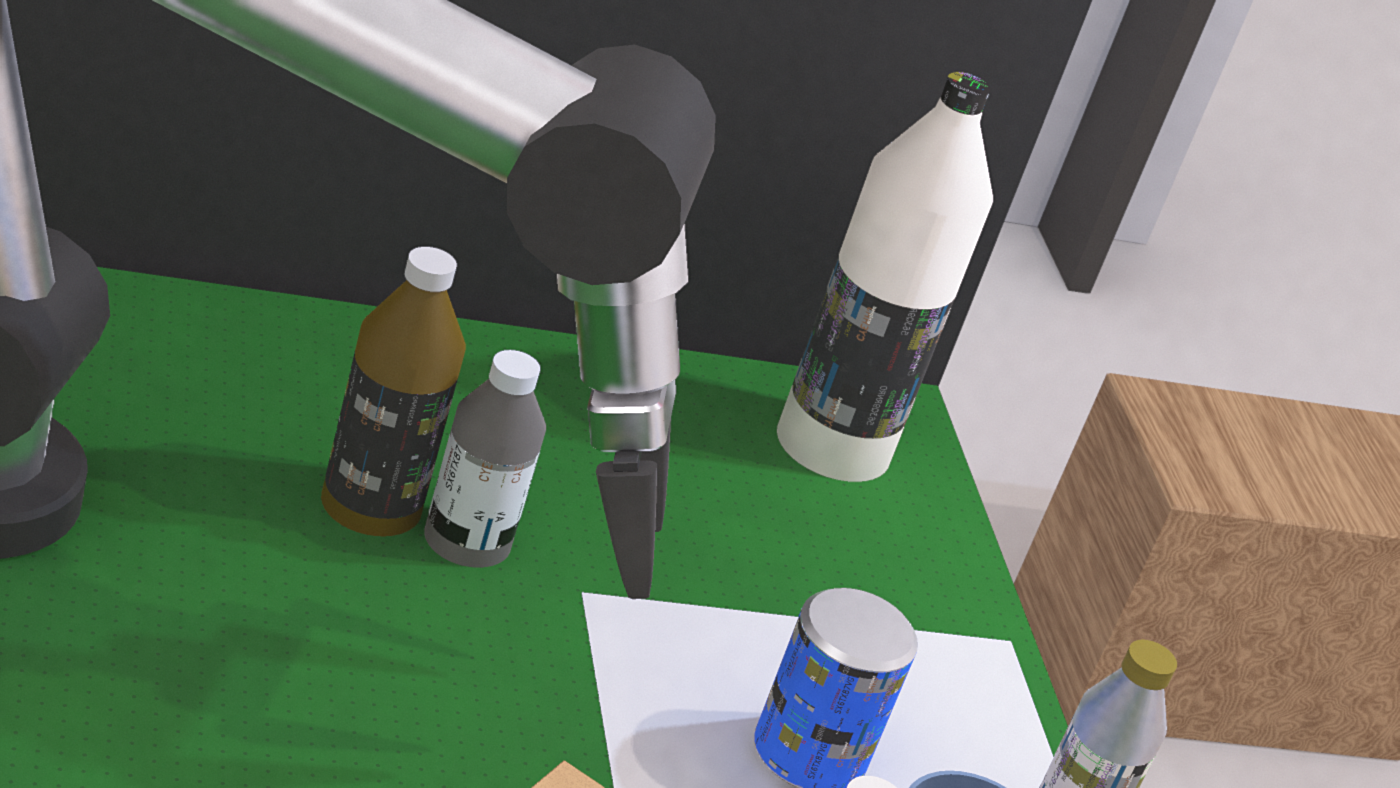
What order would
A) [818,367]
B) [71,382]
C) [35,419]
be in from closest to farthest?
[35,419] → [71,382] → [818,367]

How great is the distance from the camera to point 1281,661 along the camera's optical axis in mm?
3117

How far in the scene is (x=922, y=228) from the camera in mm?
1698

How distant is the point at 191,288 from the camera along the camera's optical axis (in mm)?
1792

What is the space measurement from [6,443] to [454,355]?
0.28 m

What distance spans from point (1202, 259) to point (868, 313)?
2659 millimetres

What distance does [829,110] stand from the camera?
1.82 metres

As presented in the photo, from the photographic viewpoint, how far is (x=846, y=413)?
70.29 inches

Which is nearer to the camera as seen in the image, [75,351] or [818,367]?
[75,351]

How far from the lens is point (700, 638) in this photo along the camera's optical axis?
5.331 ft

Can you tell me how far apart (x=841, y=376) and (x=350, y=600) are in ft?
1.34

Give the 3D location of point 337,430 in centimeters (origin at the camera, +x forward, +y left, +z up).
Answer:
(160.5, 23.4, -2.4)

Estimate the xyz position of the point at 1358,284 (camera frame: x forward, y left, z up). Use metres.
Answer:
(4.372, -1.157, 0.192)

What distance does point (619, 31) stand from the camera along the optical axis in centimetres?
175.8

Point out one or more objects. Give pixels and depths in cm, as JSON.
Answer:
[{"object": "bottle", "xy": [1117, 724], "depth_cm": 147.5}]

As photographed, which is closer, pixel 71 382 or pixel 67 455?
pixel 67 455

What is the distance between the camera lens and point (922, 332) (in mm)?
1752

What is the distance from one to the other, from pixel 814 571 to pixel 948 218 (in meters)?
0.26
